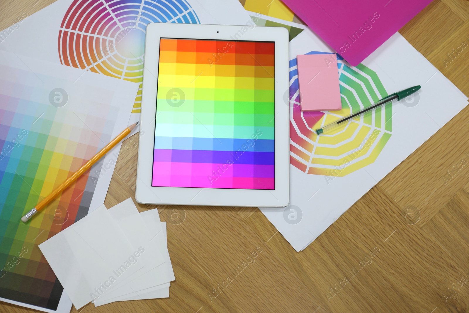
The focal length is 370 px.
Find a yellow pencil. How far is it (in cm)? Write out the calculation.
Position in the image: (77, 174)
Opposite edges: (23, 221), (137, 122)
Span in the image = √((137 - 23)² + (221 - 122)²) = 151 px
Actual span ≈ 20.2 cm
Distance from the camera = focal length × actual span / span in the image = 370 × 20.2 / 151 = 49.5 cm
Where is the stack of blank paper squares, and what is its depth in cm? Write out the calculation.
Position in the image: (112, 256)
Opposite edges: (48, 261), (167, 252)
Span in the image = √((167 - 48)² + (261 - 252)²) = 119 px
Actual span ≈ 15.6 cm
Distance from the camera = focal length × actual span / span in the image = 370 × 15.6 / 119 = 48.5 cm
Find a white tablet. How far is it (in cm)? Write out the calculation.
Position in the image: (214, 116)
Opposite edges: (211, 204), (217, 25)
Span in the image = √((217 - 211)² + (204 - 25)²) = 179 px
Actual span ≈ 23.8 cm
Distance from the camera = focal length × actual span / span in the image = 370 × 23.8 / 179 = 49.2 cm
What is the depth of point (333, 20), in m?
0.519
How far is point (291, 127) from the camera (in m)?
0.510
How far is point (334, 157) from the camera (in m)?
0.506
